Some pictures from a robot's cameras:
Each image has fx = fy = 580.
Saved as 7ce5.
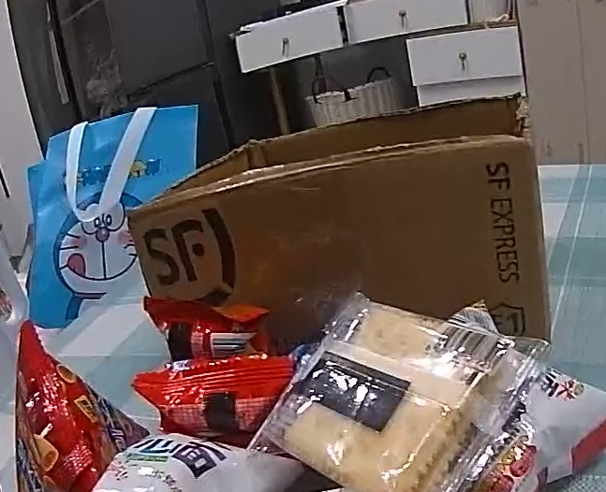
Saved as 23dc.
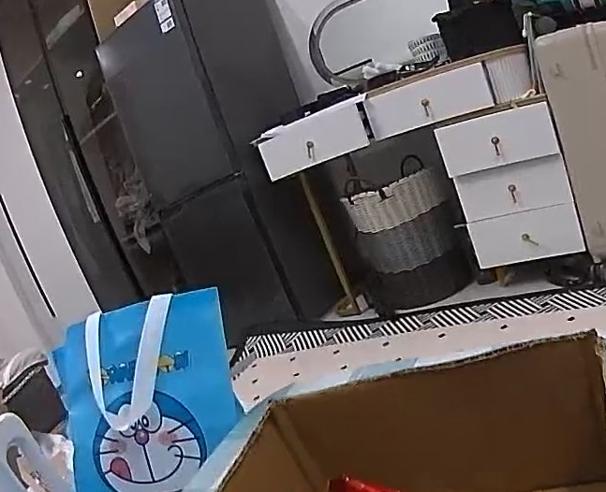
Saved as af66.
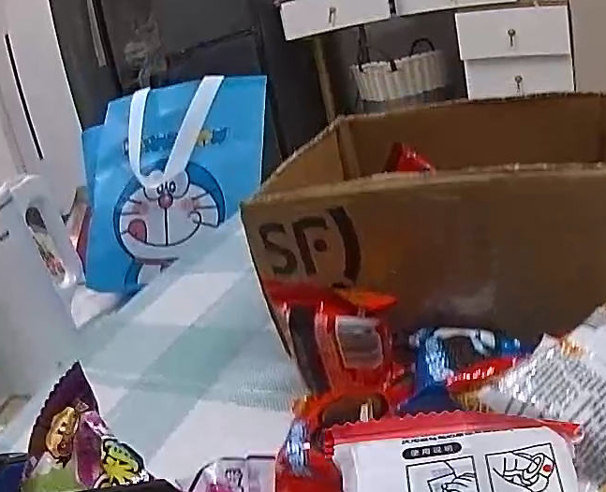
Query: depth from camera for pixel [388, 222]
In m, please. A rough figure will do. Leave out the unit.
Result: 0.3
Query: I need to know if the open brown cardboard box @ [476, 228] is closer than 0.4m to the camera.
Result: Yes
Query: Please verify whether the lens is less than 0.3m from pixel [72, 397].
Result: Yes
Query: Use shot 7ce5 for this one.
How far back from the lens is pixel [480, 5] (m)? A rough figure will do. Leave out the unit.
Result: 1.7
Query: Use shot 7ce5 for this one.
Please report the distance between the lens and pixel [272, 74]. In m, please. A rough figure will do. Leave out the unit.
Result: 2.2
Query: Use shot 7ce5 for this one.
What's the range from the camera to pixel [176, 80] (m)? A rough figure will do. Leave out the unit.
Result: 2.3
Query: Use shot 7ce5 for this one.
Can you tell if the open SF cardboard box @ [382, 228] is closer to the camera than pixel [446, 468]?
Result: No
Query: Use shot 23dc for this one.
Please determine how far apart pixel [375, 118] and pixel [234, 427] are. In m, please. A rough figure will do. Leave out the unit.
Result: 1.4
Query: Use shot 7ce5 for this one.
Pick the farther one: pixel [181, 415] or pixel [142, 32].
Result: pixel [142, 32]
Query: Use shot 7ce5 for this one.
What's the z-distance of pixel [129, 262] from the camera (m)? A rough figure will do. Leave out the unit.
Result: 0.7
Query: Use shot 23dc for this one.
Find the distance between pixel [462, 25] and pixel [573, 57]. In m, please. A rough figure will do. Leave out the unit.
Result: 0.4
